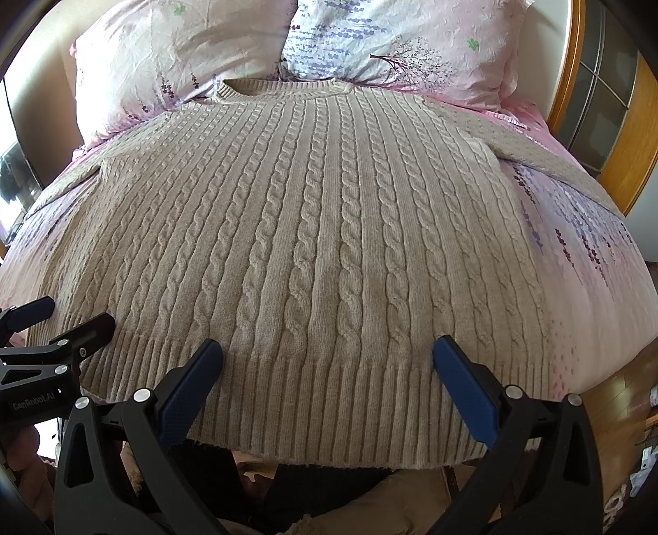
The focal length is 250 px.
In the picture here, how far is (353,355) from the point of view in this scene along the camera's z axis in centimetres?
10.9

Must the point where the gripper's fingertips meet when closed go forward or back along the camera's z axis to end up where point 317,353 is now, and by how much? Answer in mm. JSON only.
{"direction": "back", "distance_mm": 19}

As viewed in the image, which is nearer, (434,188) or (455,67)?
(434,188)

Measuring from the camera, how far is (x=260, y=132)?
242 mm

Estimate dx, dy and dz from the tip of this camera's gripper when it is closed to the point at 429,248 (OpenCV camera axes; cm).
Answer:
(6.0, -4.8, 1.5)

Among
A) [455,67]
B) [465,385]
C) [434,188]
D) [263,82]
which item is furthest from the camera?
[263,82]

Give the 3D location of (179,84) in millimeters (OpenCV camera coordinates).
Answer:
(-265, -324, 303)

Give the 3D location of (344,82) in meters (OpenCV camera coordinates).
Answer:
(0.026, -0.301, 0.333)

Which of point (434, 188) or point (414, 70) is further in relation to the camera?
point (414, 70)

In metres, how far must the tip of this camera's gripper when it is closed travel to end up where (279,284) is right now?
0.038

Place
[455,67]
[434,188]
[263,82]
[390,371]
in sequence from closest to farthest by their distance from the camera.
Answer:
[390,371] → [434,188] → [455,67] → [263,82]

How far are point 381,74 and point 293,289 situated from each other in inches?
15.61

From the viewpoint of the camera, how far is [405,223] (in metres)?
0.156

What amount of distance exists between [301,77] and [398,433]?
1.623ft

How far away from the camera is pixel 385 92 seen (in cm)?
32.0

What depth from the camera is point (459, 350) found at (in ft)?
0.297

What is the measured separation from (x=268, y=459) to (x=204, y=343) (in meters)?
0.059

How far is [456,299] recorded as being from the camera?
0.124m

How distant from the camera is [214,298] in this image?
4.95 inches

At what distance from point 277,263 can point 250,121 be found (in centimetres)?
23.5

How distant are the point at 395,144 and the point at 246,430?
0.252 metres

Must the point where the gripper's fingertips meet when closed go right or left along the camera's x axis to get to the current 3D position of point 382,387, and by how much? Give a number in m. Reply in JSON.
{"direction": "right", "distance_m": 0.023}

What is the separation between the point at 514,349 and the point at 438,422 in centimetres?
5.9

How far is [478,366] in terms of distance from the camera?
0.078 meters

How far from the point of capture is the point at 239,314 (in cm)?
12.0

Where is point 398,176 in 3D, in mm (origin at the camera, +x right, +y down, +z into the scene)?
(55, -71, 186)
